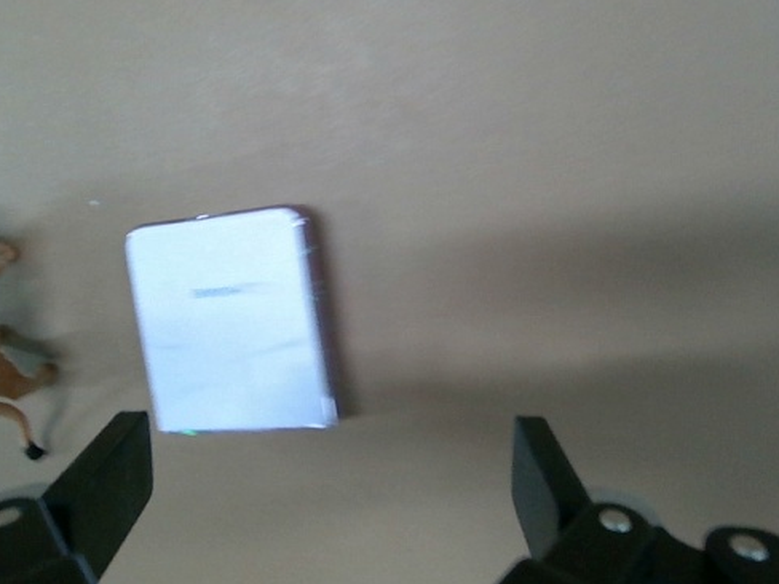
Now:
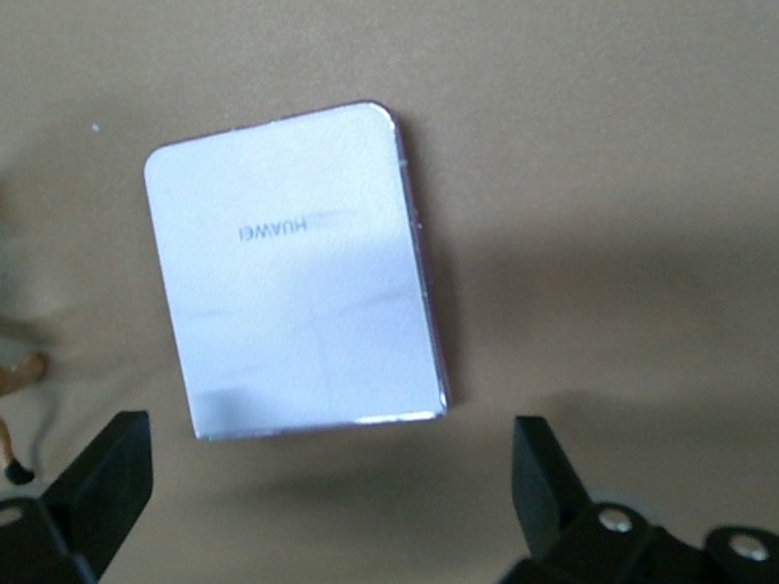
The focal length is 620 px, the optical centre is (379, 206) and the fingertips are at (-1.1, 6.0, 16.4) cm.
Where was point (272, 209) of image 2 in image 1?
[214, 278]
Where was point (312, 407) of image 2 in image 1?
[245, 416]
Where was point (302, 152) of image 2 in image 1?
[236, 240]
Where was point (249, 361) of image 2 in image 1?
[199, 382]
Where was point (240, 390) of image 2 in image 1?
[193, 401]
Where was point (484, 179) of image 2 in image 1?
[374, 258]
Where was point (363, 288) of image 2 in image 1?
[276, 336]
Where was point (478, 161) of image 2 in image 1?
[369, 245]
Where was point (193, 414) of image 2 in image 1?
[161, 416]
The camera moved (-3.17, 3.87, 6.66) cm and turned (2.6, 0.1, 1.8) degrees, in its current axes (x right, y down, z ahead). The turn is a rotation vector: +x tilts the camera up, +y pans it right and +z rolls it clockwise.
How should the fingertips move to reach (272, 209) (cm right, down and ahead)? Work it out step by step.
Same point in image 1: (214, 278)
Lens distortion: small
Without the rotation = (214, 278) rotated by (-2.6, -0.1, -1.8) degrees = (215, 312)
Shift in y = 312 - 209 = 103 px
Pixels from centre = 312 - 206 = 106 px
Depth = (focal length × move down - pixels from centre × move ahead) / shift = (620 × 3.87 - 106 × 6.66) / 103 = (2399.4 - 705.96) / 103 = 1693.44 / 103 = 16.4 cm
Right of the camera = (x - centre x) × depth / focal length = (272 - 379) × 16.4 / 620 = -2.8 cm
Down from the camera = (y - centre y) × depth / focal length = (209 - 206) × 16.4 / 620 = 0.1 cm
Offset = (right, down, depth) - fingertips = (-2.8, 0.1, 16.4) - (-1.1, 6.0, 16.4) = (-1.7, -5.9, 0.0) cm
Would the fingertips close on that exact spot? no
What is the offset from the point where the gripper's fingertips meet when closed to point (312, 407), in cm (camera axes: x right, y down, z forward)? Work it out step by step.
Same point in image 1: (245, 416)
Lens distortion: small
Without the rotation = (245, 416) rotated by (-2.6, -0.1, -1.8) degrees = (249, 452)
Shift in x = 249 - 312 = -63 px
Pixels from centre = 249 - 379 = -130 px
Depth = (focal length × move right - pixels from centre × move ahead) / shift = (620 × (-3.17) - (-130) × 6.66) / (-63) = (-1965.4 - (-865.8)) / (-63) = -1099.6 / (-63) = 17.5 cm
Right of the camera = (x - centre x) × depth / focal length = (312 - 379) × 17.5 / 620 = -1.9 cm
Down from the camera = (y - centre y) × depth / focal length = (407 - 206) × 17.5 / 620 = 5.7 cm
Offset = (right, down, depth) - fingertips = (-1.9, 5.7, 17.5) - (-1.1, 6.0, 16.4) = (-0.8, -0.3, 1.1) cm
Would the fingertips close on that exact spot? maybe
